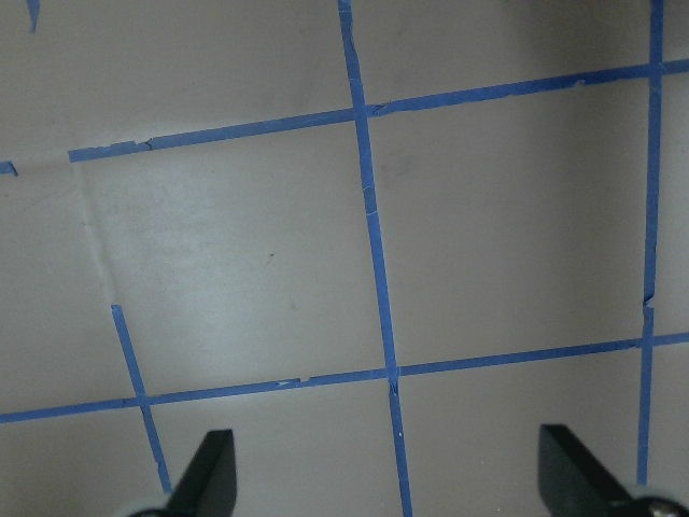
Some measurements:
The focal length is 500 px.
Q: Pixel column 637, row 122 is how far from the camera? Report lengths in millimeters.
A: I'd estimate 404mm.
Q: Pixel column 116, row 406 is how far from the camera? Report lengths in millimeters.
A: I'd estimate 493mm.
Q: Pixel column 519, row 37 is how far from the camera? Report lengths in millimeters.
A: I'd estimate 388mm.
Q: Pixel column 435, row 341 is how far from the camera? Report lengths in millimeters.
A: I'd estimate 465mm.
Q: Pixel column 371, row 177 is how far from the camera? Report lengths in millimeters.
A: I'd estimate 422mm.
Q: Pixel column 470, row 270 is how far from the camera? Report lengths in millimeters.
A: I'd estimate 444mm.
